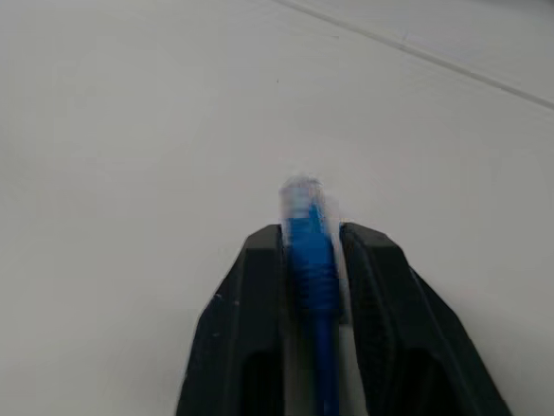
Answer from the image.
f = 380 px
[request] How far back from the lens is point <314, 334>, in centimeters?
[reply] Around 8.4 centimeters.
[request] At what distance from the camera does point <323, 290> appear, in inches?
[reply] Around 3.4 inches.
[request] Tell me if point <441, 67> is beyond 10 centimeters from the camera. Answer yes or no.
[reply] Yes.
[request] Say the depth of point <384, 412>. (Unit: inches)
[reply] Around 2.6 inches.
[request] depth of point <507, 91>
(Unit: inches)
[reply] Around 6.5 inches.
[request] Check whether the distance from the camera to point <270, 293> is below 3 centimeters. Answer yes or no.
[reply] No.
